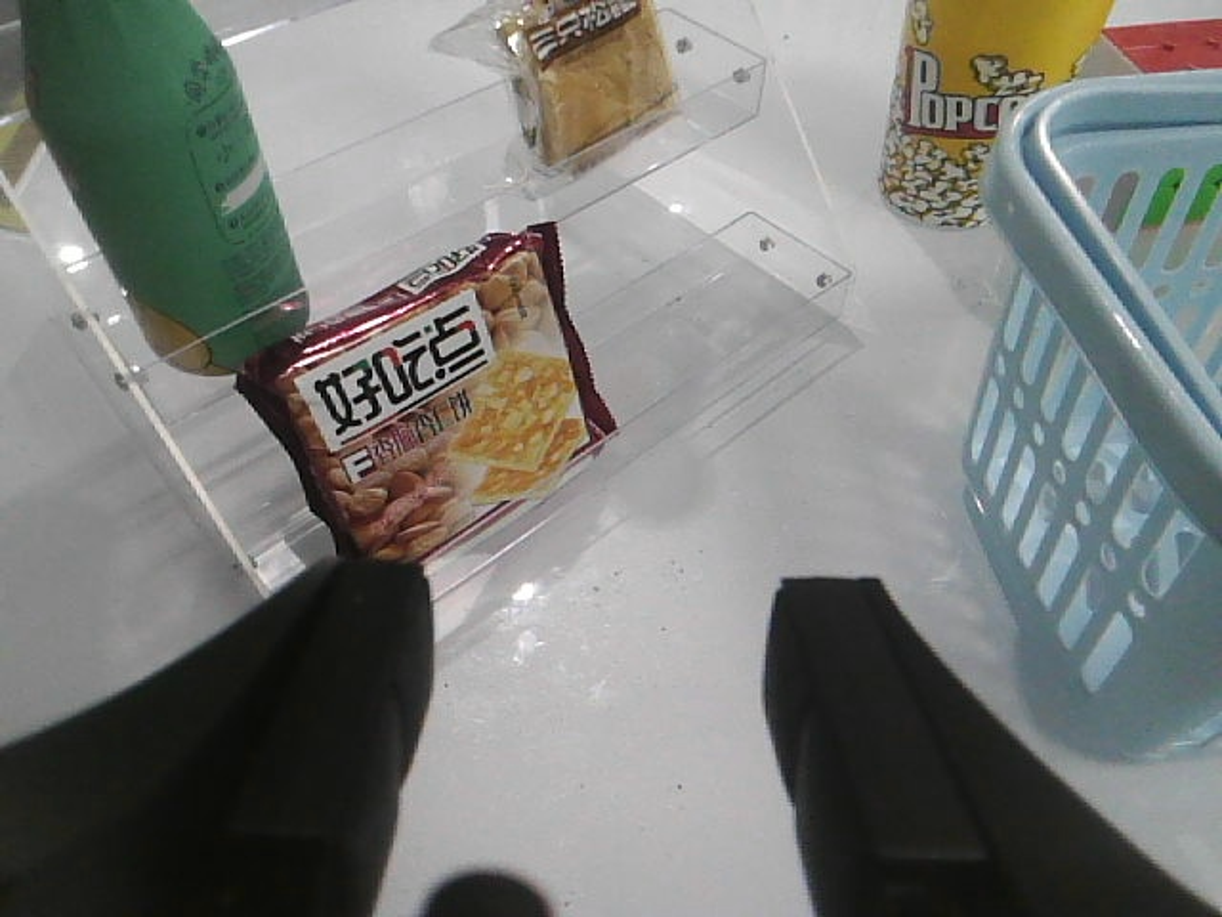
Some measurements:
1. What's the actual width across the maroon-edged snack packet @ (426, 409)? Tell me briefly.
Edge to edge, the maroon-edged snack packet @ (426, 409) spans 13.4 cm.
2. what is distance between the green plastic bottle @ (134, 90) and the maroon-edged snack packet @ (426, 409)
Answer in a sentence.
Taking depth into account, the green plastic bottle @ (134, 90) and the maroon-edged snack packet @ (426, 409) are 15.0 cm apart.
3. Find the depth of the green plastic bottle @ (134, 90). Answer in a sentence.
Relative to the camera, the green plastic bottle @ (134, 90) sits at a depth of 29.1 cm.
